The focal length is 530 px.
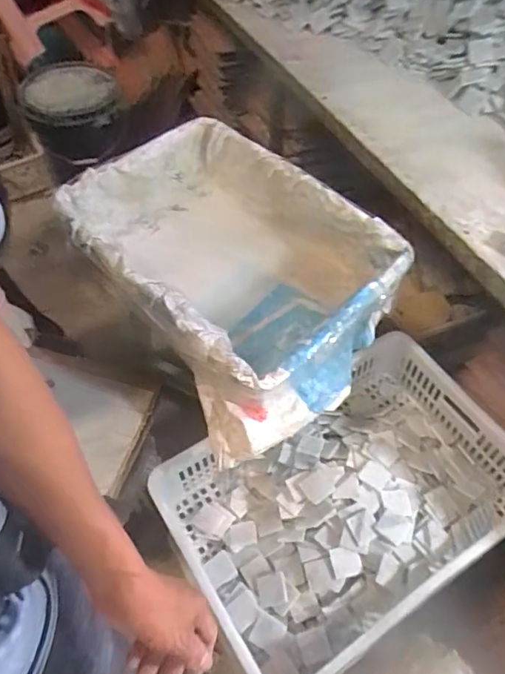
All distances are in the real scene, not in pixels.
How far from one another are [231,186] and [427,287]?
0.524 m

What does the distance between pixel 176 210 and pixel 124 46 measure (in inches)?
32.25

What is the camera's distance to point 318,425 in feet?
3.350

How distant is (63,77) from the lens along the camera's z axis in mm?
1471

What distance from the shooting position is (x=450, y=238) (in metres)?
0.880

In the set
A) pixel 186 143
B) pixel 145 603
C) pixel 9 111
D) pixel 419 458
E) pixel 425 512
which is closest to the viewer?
pixel 145 603

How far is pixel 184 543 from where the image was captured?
951mm

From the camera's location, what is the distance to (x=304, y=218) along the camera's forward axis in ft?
3.381

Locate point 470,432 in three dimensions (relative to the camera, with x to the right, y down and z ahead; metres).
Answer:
(0.410, 0.180, 0.978)

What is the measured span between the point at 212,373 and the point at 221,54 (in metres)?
0.967

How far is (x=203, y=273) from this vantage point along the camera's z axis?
1.104 meters

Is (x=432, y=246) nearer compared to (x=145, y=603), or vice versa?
(x=145, y=603)

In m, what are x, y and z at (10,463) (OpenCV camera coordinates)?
(-0.170, 0.089, 0.380)

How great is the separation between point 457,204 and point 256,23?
23.95 inches

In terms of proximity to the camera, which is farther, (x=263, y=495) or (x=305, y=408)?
(x=263, y=495)

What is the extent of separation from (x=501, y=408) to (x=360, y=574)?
55.8 cm

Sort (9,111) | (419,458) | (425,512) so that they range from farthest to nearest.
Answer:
1. (9,111)
2. (419,458)
3. (425,512)

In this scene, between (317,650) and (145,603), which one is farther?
(317,650)

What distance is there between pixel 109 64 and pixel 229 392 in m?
1.331

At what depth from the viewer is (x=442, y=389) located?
3.230 feet

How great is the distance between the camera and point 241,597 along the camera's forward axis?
2.852 feet

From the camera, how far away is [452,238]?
874 mm

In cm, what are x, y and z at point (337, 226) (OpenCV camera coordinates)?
(15.9, -20.6, 98.4)
